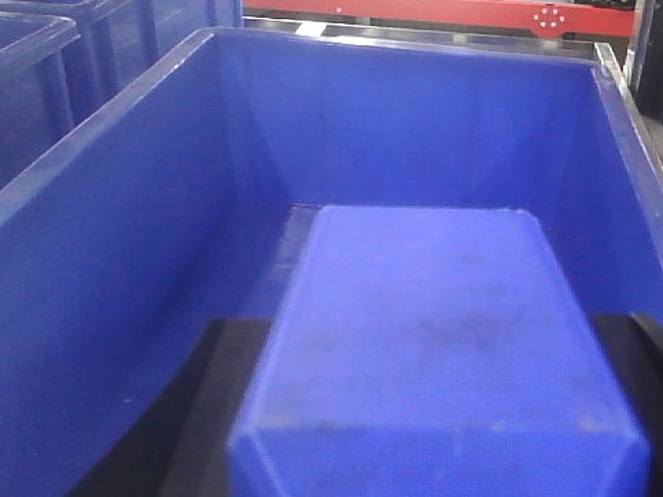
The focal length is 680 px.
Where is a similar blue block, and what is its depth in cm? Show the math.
Pixel: (434, 389)
Opposite edges: (257, 368), (608, 368)
Span in pixels = 608 - 257 = 351 px
Physical span ≈ 3.9 cm
Depth = focal length × physical span / span in pixels = 680 × 3.9 / 351 = 7.6 cm
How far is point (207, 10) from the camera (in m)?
0.887
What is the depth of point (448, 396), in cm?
7.1
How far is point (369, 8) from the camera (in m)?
1.898
